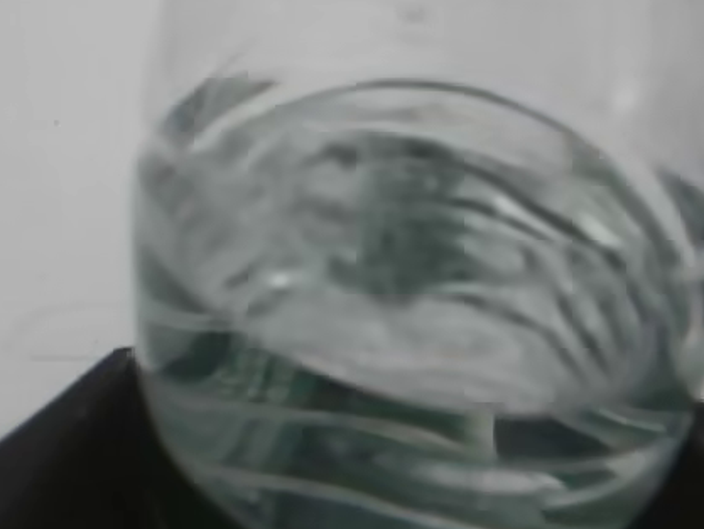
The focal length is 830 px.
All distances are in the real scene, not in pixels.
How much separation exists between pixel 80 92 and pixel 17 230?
0.266ft

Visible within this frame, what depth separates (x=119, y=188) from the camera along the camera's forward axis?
0.783 feet

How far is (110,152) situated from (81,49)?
79mm

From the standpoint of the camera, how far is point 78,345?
0.187 m

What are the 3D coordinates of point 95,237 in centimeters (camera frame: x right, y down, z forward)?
(-6.7, -0.7, 21.9)

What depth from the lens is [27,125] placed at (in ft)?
0.858

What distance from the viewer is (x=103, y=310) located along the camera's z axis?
19.7 centimetres

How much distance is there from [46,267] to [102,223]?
2.2 cm

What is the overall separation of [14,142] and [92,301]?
0.270 feet

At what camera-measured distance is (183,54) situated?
1.002ft

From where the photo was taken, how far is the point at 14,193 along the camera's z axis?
0.232m

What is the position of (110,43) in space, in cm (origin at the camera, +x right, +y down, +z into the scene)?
(-9.4, -8.6, 31.7)

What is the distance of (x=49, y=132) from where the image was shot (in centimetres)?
26.0

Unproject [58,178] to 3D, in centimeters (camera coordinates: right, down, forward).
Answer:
(-8.5, -2.5, 23.9)

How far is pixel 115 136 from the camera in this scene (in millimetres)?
261

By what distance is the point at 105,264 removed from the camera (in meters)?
0.211
